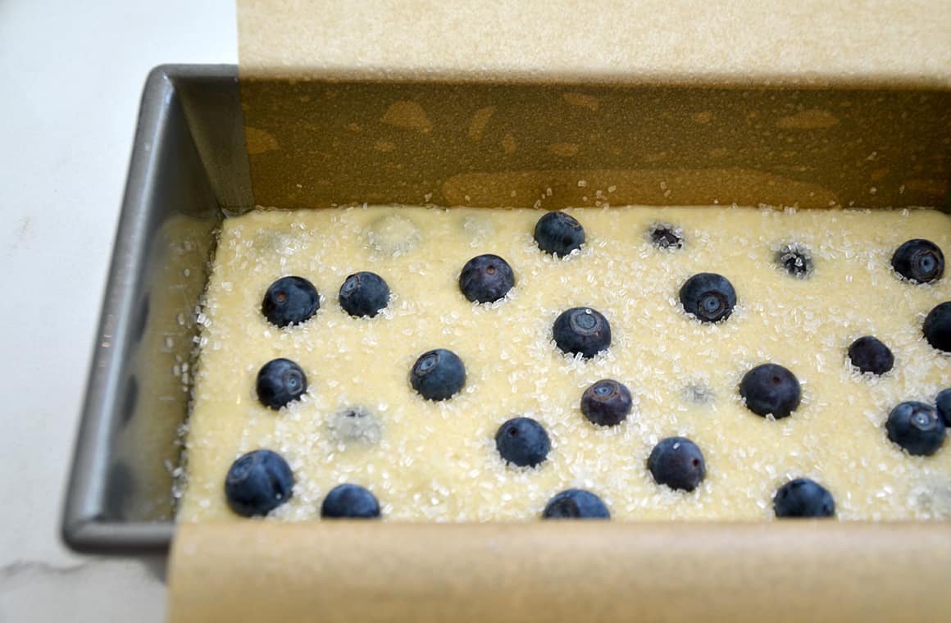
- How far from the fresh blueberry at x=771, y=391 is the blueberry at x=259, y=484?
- Roughly 10.4 cm
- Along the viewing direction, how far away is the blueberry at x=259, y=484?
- Roughly 29.2 cm
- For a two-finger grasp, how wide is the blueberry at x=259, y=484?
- Roughly 1.4 cm
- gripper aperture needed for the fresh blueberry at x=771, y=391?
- Roughly 1.3 cm
